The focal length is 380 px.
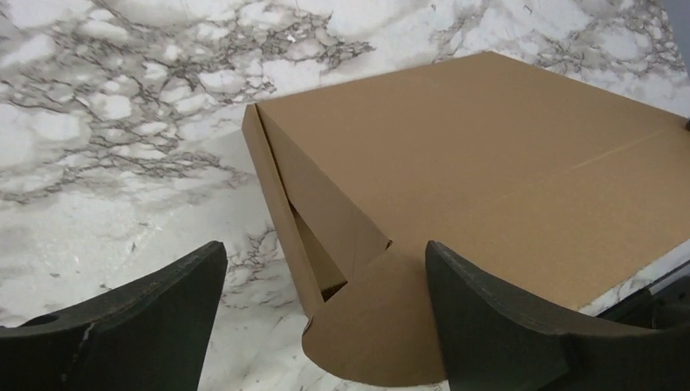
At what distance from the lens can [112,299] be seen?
0.09 m

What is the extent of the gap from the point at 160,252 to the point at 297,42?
236mm

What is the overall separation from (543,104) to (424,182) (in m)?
0.14

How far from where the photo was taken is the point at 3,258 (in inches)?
10.60

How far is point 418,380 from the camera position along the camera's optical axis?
131mm

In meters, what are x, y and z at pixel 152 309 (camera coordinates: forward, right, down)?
(0.089, -0.046, 0.027)

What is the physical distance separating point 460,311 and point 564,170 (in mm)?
143

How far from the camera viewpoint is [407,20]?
0.43m

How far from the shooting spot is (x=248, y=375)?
0.32 meters

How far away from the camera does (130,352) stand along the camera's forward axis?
80 millimetres

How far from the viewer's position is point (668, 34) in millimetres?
609

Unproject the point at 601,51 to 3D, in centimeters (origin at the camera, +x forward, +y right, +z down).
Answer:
(54.4, 37.0, -20.8)

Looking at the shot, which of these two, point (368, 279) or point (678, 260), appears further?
point (678, 260)

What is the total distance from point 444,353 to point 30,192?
1.043 ft

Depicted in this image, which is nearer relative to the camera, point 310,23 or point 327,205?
point 327,205

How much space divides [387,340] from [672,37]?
765 millimetres

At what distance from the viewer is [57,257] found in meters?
0.28

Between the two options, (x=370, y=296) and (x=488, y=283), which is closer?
(x=488, y=283)

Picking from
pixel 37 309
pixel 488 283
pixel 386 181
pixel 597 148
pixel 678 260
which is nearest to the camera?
pixel 488 283

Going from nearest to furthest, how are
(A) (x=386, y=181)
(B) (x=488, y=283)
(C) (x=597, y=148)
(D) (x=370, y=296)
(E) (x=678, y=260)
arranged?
(B) (x=488, y=283) → (D) (x=370, y=296) → (A) (x=386, y=181) → (C) (x=597, y=148) → (E) (x=678, y=260)

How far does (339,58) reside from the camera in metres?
0.39

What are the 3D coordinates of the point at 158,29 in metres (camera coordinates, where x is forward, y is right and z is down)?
(0.333, -0.165, -0.147)

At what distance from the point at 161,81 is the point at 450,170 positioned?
262 mm
